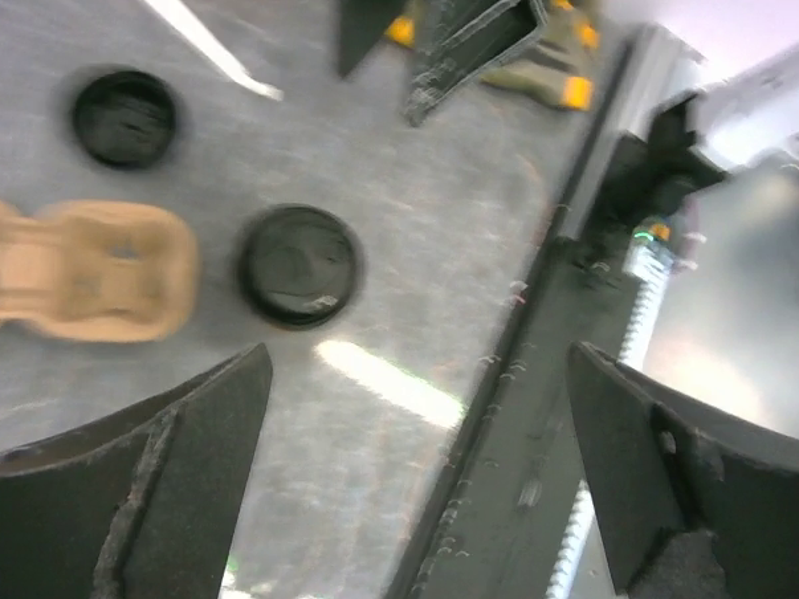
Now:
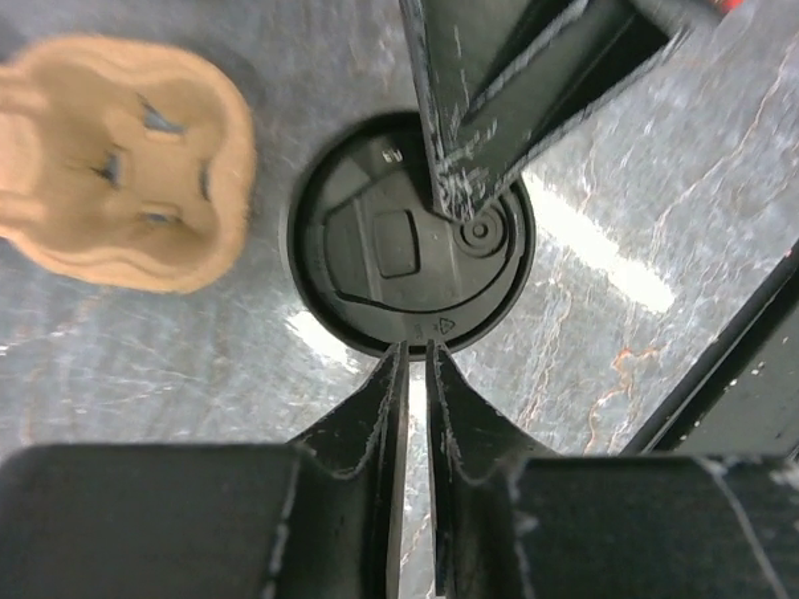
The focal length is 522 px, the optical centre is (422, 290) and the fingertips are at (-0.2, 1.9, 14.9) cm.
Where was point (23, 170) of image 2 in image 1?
[49, 277]
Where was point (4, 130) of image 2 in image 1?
[39, 253]
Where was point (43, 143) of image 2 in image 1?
[63, 261]
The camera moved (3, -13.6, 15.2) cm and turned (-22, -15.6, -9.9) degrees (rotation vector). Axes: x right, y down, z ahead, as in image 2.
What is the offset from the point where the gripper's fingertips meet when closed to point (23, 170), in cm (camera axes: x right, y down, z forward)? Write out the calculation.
In image 1: (49, 277)
Lens distortion: small
Without the rotation = (49, 277) rotated by (22, 15.6, 9.9) degrees = (231, 29)
Parallax in x = 231 - 23 = 208 px
Pixels from centre = 231 - 422 = -191 px
Depth = (focal length × move right - pixels from centre × move ahead) / parallax = (522 × 3 - (-191) × 15.2) / 208 = (1566 - (-2903.2)) / 208 = 4469.2 / 208 = 21.5 cm
Right of the camera ≈ -16.7 cm
Down from the camera ≈ -5.0 cm
From the fingertips = (right, down, depth) - fingertips = (-16.7, -5.0, 21.5) - (-0.2, 1.9, 14.9) = (-16.5, -6.9, 6.6) cm
Between the fingers? no
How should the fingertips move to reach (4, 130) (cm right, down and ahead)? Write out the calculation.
In image 1: (39, 253)
Lens distortion: small
Without the rotation = (39, 253) rotated by (22, 15.6, 9.9) degrees = (222, 2)
Parallax in x = 222 - 4 = 218 px
Pixels from centre = 222 - 422 = -200 px
Depth = (focal length × move right - pixels from centre × move ahead) / parallax = (522 × 3 - (-200) × 15.2) / 218 = (1566 - (-3040)) / 218 = 4606 / 218 = 21.1 cm
Right of the camera ≈ -17.1 cm
Down from the camera ≈ -6.6 cm
From the fingertips = (right, down, depth) - fingertips = (-17.1, -6.6, 21.1) - (-0.2, 1.9, 14.9) = (-16.9, -8.5, 6.2) cm
Between the fingers? no
